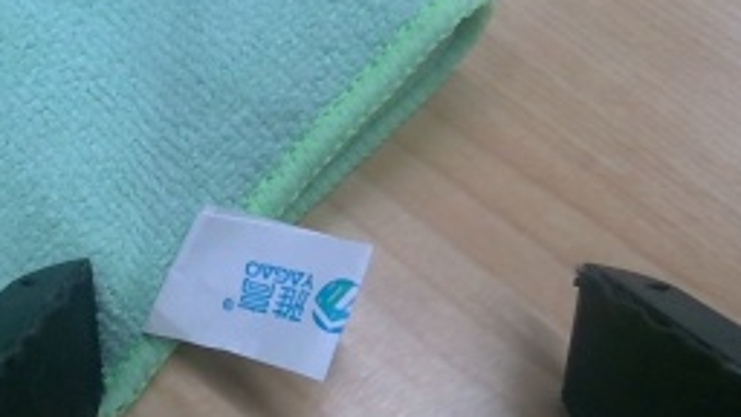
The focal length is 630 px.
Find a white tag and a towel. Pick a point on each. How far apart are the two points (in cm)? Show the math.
White tag: at (256, 296), depth ≈ 8.9 cm
Towel: at (36, 82), depth ≈ 10.7 cm
Offset across the image ≈ 5.2 cm
Depth offset = 10.7 - 8.9 = 1.8 cm
Distance = √(offset across the image² + depth offset²) = √(5.2² + 1.8²) = 5.5 cm
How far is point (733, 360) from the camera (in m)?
0.064
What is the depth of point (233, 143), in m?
0.106
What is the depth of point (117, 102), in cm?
10.4
